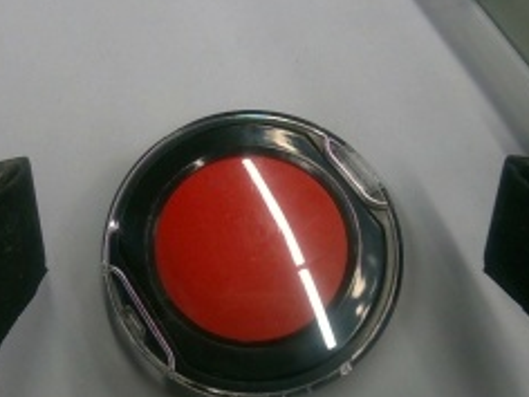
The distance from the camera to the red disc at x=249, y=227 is 103 millimeters.
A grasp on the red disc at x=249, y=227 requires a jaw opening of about 40 millimeters.
